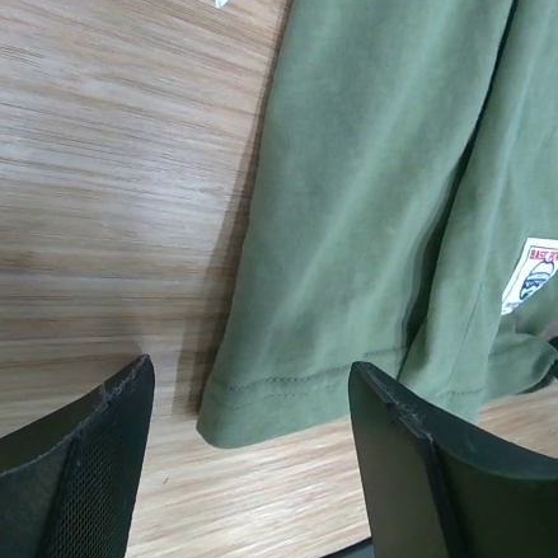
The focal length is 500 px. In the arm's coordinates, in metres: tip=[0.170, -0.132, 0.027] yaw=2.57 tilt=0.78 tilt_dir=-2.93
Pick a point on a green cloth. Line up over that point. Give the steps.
Green cloth: pixel (444, 130)
Going straight down, the gripper lands at: (245, 359)
Offset right in the picture ≈ 0.086 m
Offset up in the picture ≈ 0.066 m
Picture right, in the arm's axes = (cos(yaw), sin(yaw)) = (cos(2.57), sin(2.57)) = (-0.841, 0.541)
Picture up, in the arm's axes = (-sin(yaw), cos(yaw)) = (-0.541, -0.841)
Move = offset right * picture right + offset up * picture up = 0.086 * (-0.841, 0.541) + 0.066 * (-0.541, -0.841) = (-0.108, -0.009) m
Goal = tip + move = (0.170, -0.132) + (-0.108, -0.009) = (0.062, -0.141) m
Distance to move = sqrt((-0.108)^2 + (-0.009)^2) = 0.108 m
Lined up to begin with (within 0.02 m)? 0.108 >= 0.02, so no
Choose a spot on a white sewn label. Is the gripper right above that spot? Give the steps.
White sewn label: pixel (542, 256)
Going straight down, the gripper lands at: (245, 359)
Offset right in the picture ≈ 0.159 m
Offset up in the picture ≈ 0.011 m
Picture right, in the arm's axes = (cos(yaw), sin(yaw)) = (cos(2.57), sin(2.57)) = (-0.841, 0.541)
Picture up, in the arm's axes = (-sin(yaw), cos(yaw)) = (-0.541, -0.841)
Move = offset right * picture right + offset up * picture up = 0.159 * (-0.841, 0.541) + 0.011 * (-0.541, -0.841) = (-0.140, 0.077) m
Goal = tip + move = (0.170, -0.132) + (-0.140, 0.077) = (0.030, -0.055) m
Distance to move = sqrt((-0.140)^2 + 0.077^2) = 0.160 m
Lined up (within 0.02 m)? 0.160 >= 0.02, so no
